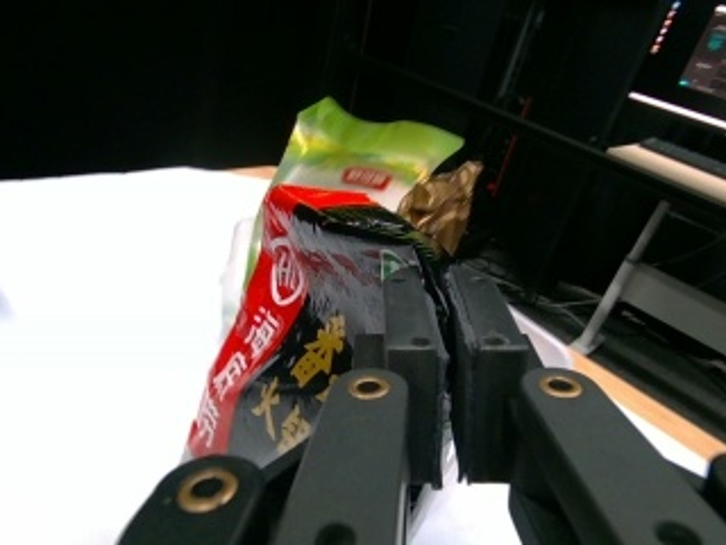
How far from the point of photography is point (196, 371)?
0.36m

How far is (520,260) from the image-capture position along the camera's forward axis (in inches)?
78.18

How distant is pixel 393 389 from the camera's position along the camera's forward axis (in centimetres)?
6.9

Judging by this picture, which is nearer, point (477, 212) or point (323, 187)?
point (323, 187)

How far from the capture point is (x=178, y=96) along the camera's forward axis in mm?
1322

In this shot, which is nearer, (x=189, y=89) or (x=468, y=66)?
(x=189, y=89)

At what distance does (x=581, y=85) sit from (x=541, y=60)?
27.9 cm

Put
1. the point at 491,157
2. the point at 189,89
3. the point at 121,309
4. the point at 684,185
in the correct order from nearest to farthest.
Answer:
the point at 121,309, the point at 684,185, the point at 189,89, the point at 491,157

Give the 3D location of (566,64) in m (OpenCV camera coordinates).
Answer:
(0.744, -0.759, 1.751)

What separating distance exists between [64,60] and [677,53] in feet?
5.24

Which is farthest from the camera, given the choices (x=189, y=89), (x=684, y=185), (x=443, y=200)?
(x=189, y=89)

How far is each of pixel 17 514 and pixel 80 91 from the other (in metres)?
1.16

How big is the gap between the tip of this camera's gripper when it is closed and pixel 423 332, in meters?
0.03

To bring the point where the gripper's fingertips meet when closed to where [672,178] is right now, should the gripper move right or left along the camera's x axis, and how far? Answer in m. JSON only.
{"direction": "right", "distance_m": 0.683}

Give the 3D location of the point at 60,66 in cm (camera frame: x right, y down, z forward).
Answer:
(-65.9, -44.9, 111.4)

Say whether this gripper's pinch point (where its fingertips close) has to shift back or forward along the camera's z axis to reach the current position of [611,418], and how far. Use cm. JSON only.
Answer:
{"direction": "back", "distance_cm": 5.1}

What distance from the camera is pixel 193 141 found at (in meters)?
1.42

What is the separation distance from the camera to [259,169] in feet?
2.44

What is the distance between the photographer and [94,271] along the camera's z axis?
1.392 feet

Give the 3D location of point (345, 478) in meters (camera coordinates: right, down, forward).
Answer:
(-0.002, 0.022, 0.054)

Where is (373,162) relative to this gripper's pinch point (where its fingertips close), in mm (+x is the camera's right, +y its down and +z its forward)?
(-8, -86, 244)

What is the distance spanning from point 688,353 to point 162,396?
2139 millimetres

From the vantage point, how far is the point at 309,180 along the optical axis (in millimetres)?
350

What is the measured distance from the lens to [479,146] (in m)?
2.05

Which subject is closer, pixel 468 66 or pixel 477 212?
pixel 468 66

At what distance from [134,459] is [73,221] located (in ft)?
0.93

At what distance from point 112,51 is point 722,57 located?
1.59 metres
